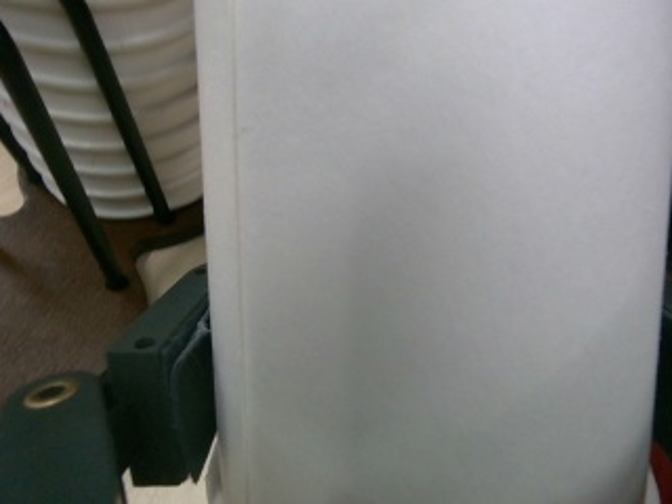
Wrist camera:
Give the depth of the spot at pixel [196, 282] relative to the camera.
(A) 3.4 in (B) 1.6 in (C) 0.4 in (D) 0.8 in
(A) 3.4 in

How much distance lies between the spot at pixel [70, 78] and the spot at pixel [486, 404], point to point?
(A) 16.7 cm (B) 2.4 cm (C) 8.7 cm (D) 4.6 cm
(A) 16.7 cm

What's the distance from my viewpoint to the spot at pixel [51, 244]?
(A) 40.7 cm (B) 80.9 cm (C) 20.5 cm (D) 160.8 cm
(C) 20.5 cm

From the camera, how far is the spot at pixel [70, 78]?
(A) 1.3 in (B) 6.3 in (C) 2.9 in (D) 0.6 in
(B) 6.3 in

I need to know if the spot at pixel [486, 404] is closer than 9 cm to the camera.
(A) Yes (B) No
(A) Yes

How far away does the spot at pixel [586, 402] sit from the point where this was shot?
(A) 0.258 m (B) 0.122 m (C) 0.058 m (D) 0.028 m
(C) 0.058 m

